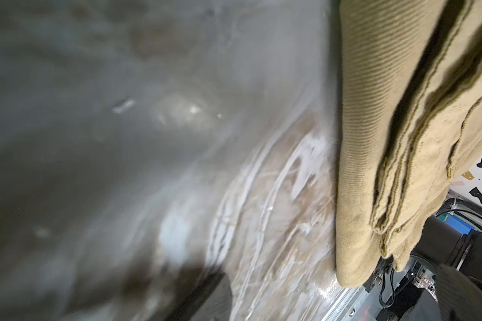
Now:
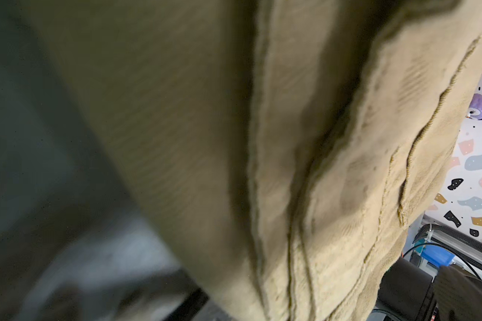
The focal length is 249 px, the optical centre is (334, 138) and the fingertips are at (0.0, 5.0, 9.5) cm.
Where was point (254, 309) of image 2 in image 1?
[368, 195]
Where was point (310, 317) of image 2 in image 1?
[394, 219]
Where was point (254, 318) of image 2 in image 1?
[365, 203]
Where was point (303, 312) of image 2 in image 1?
[393, 212]
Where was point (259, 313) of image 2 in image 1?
[369, 199]
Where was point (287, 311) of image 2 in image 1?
[386, 206]
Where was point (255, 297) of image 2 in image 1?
[372, 185]
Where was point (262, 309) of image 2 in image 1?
[375, 197]
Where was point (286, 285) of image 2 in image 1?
[391, 186]
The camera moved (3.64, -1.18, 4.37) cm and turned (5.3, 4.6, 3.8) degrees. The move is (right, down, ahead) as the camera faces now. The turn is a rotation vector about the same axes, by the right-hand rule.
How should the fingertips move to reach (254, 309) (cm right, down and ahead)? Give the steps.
Match in image 1: (368, 195)
Lens distortion: small
Without the rotation = (368, 195) rotated by (-5.3, -4.6, -3.8) degrees = (353, 217)
Shift in x = 353 - 254 = 99 px
Pixels from centre = 353 - 334 = 19 px
Depth = (focal length * move right - pixels from centre * move ahead) / shift = (249 * 3.64 - 19 * 4.37) / 99 = (906.36 - 83.03) / 99 = 823.33 / 99 = 8.3 cm
Right of the camera ~ -2.7 cm
Down from the camera ~ 5.4 cm
From the fingertips = (right, down, depth) - fingertips = (-2.7, 5.4, 8.3) - (0.0, 5.0, 9.5) = (-2.7, 0.4, -1.2) cm
If I closed now, would that point be between the fingertips? maybe
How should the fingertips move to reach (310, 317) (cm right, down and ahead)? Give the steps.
Match in image 1: (394, 219)
Lens distortion: small
Without the rotation = (394, 219) rotated by (-5.3, -4.6, -3.8) degrees = (381, 240)
Shift in y = 240 - 317 = -77 px
Pixels from centre = 240 - 138 = 102 px
Depth = (focal length * move down - pixels from centre * move ahead) / shift = (249 * (-1.18) - 102 * 4.37) / (-77) = (-293.82 - 445.74) / (-77) = -739.56 / (-77) = 9.6 cm
Right of the camera ~ -0.9 cm
Down from the camera ~ 6.5 cm
From the fingertips = (right, down, depth) - fingertips = (-0.9, 6.5, 9.6) - (0.0, 5.0, 9.5) = (-0.9, 1.5, 0.1) cm
If I closed now, would that point be between the fingertips? maybe
